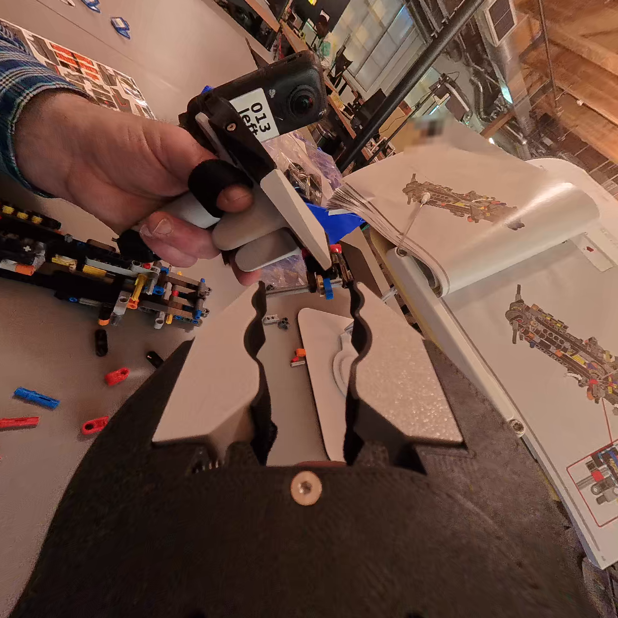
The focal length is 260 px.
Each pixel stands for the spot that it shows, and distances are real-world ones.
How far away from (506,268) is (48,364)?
0.421 m

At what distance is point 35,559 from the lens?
144 mm

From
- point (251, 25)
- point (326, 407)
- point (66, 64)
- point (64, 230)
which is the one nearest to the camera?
point (64, 230)

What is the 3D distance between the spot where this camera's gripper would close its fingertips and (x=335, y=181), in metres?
0.455

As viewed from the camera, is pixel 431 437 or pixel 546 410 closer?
pixel 431 437

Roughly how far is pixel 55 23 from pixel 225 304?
1.704 ft

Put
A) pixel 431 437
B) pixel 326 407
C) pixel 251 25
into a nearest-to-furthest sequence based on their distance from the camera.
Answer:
1. pixel 431 437
2. pixel 326 407
3. pixel 251 25

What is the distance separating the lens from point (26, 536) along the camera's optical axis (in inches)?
5.74

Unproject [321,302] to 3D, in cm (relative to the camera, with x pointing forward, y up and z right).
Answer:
(45.4, 1.2, 2.2)

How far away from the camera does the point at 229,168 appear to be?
0.516 feet

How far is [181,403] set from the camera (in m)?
0.069

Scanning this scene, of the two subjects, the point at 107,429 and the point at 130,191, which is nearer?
the point at 107,429

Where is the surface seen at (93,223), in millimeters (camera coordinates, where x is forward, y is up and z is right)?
(266, 88, -221)

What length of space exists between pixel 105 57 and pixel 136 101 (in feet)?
0.329

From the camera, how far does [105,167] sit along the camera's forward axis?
0.554 ft

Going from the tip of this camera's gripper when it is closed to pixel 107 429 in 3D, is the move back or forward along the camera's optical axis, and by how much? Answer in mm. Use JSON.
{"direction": "back", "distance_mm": 89}

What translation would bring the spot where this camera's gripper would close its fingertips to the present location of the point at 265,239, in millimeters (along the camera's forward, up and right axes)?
(39, 36, -33)

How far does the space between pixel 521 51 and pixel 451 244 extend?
23.024 ft

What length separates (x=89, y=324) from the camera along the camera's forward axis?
0.717ft

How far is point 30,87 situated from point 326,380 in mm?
364

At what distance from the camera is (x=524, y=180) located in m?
0.299

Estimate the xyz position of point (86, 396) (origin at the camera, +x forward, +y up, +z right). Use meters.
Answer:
(0.193, -0.065, -0.166)

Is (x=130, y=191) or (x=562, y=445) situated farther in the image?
(x=562, y=445)

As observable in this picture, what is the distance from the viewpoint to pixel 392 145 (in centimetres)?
225.7

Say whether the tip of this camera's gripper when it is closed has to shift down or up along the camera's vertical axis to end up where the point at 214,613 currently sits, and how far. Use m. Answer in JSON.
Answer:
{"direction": "down", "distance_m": 0.058}

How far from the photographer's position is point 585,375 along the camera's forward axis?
0.240m

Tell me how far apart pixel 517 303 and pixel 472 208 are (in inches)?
4.46
